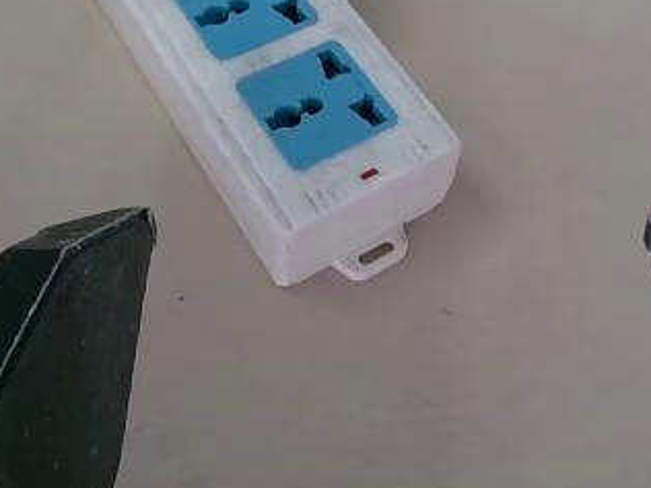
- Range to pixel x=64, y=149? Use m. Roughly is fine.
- I'd estimate 0.25 m.
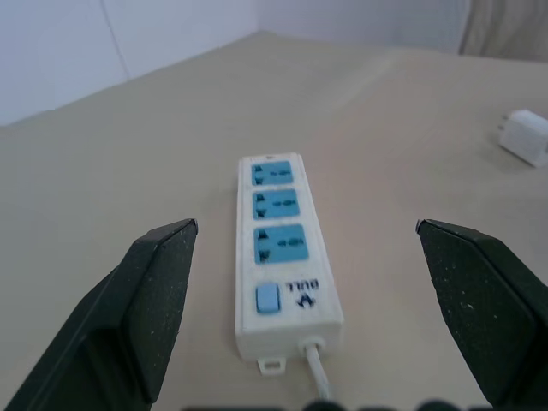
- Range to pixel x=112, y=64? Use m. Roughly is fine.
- I'd estimate 0.55 m.
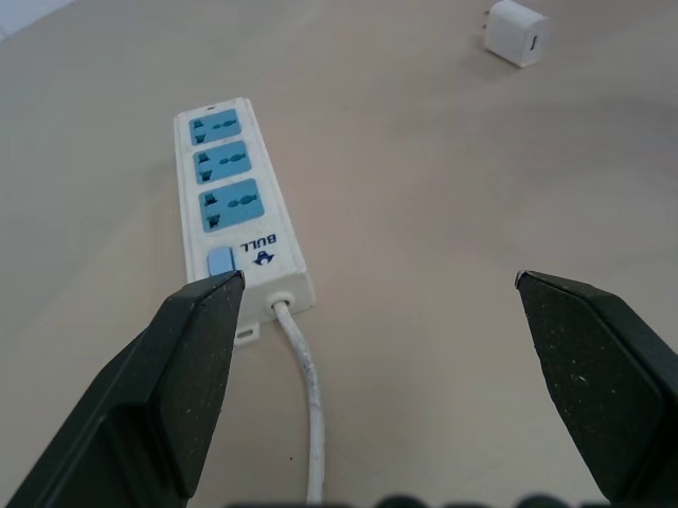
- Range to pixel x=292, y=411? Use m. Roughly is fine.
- I'd estimate 0.19 m.
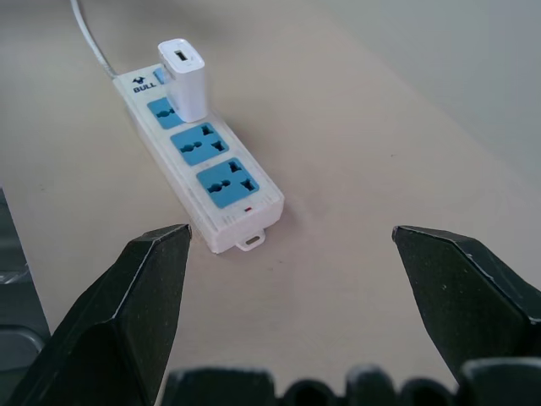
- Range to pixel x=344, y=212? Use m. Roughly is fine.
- I'd estimate 0.27 m.
